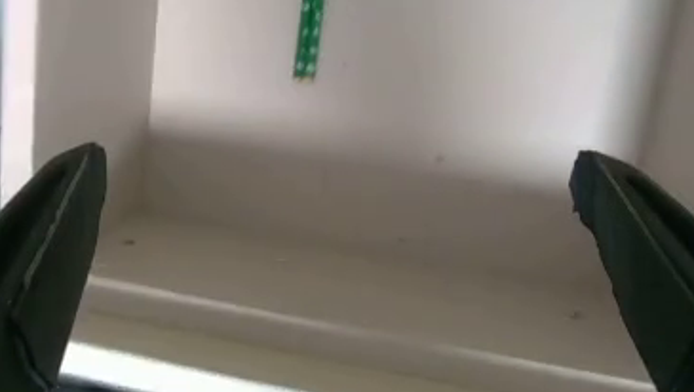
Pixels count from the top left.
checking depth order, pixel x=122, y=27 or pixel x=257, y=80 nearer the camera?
Pixel x=122, y=27.

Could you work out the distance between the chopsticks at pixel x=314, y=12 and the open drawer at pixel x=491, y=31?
Roughly 11.4 cm.

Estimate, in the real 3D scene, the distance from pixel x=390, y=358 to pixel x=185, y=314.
Roughly 10.2 cm.

